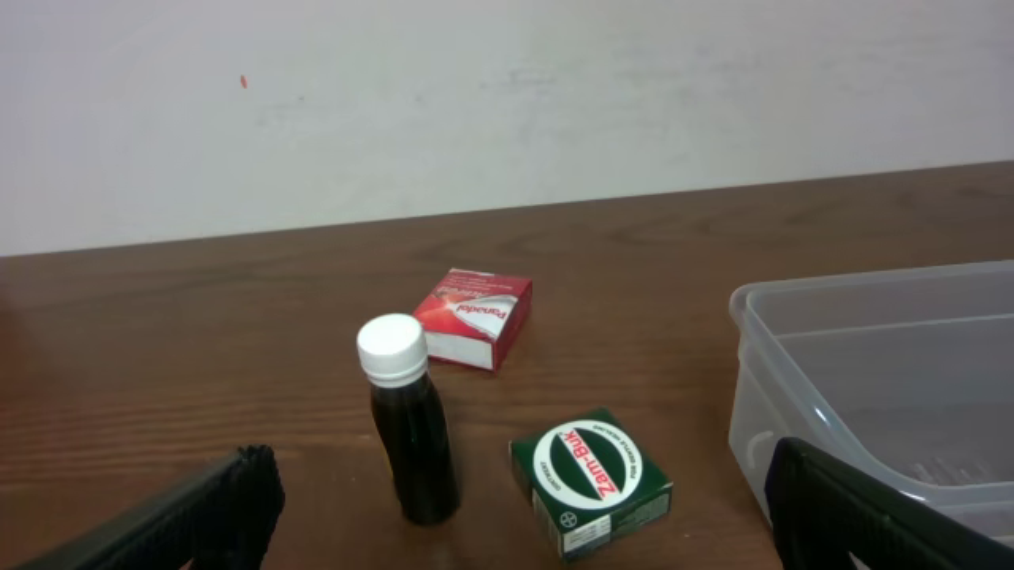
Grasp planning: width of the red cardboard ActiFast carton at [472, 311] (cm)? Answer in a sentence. The true width of the red cardboard ActiFast carton at [472, 311] is 7.6 centimeters.
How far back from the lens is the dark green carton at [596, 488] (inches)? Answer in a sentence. From where the picture was taken, the dark green carton at [596, 488] is about 9.9 inches away.
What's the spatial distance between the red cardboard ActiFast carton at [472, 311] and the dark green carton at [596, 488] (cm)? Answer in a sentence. The vector from the red cardboard ActiFast carton at [472, 311] to the dark green carton at [596, 488] has a length of 16.5 centimeters.
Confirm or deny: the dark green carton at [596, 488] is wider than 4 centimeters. yep
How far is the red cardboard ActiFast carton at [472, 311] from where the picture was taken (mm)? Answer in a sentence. The camera is separated from the red cardboard ActiFast carton at [472, 311] by 376 millimeters.
